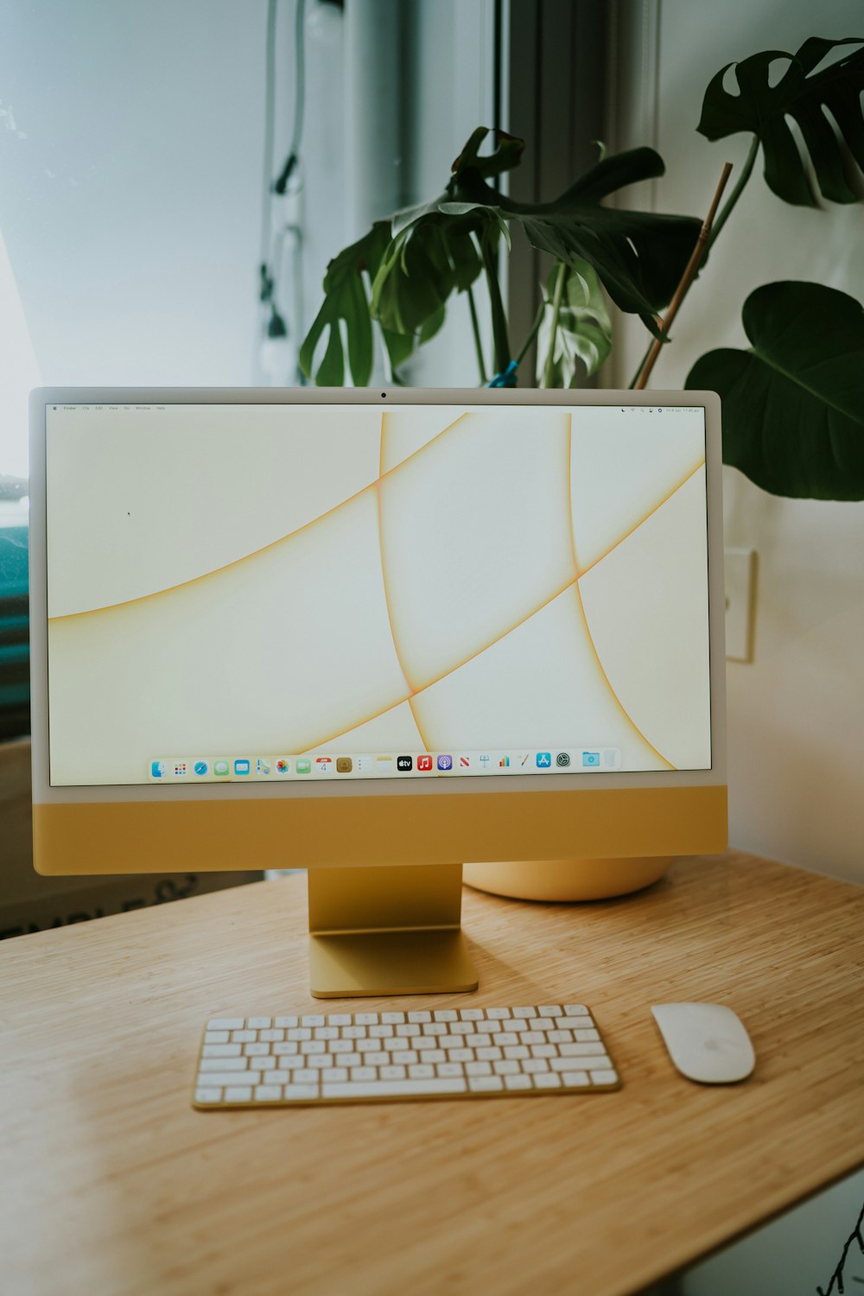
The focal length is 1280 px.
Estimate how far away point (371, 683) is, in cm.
97.7
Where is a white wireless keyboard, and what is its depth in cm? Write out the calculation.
Pixel: (403, 1057)
Opposite edges: (201, 1065), (605, 1050)
Apparent size = sqrt((605 - 201)^2 + (1065 - 1050)^2) = 404 px
Physical size ≈ 28.2 cm
Distance from the camera = focal length * physical size / apparent size = 1280 * 28.2 / 404 = 89.3 cm
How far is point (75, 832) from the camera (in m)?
0.964
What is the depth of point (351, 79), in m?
1.513
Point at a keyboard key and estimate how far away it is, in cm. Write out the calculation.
Pixel: (396, 1089)
Opposite edges: (321, 1091), (466, 1085)
Apparent size = sqrt((466 - 321)^2 + (1091 - 1085)^2) = 145 px
Physical size ≈ 9.8 cm
Distance from the camera = focal length * physical size / apparent size = 1280 * 9.8 / 145 = 86.5 cm
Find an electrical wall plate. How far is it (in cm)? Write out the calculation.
Pixel: (740, 603)
Opposite edges: (739, 660), (740, 549)
Apparent size = sqrt((740 - 739)^2 + (660 - 549)^2) = 111 px
Physical size ≈ 11.4 cm
Distance from the camera = focal length * physical size / apparent size = 1280 * 11.4 / 111 = 131.5 cm
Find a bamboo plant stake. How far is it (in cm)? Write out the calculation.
Pixel: (684, 279)
Opposite edges: (640, 390), (731, 165)
Apparent size = sqrt((731 - 640)^2 + (390 - 165)^2) = 243 px
Physical size ≈ 22.8 cm
Distance from the camera = focal length * physical size / apparent size = 1280 * 22.8 / 243 = 120.1 cm
